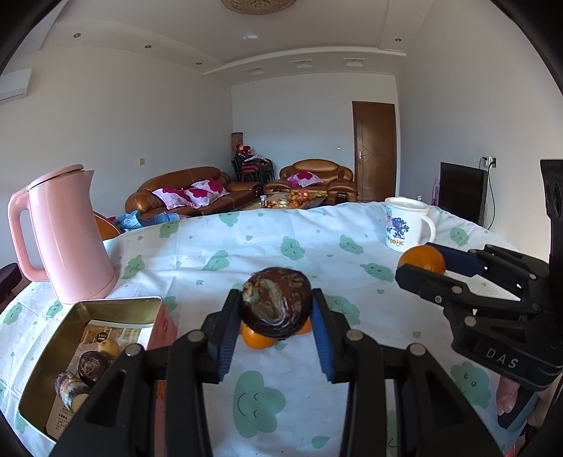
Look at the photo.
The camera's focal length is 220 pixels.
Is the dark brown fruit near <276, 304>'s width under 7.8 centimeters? Yes
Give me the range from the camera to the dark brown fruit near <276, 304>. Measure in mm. 101 millimeters
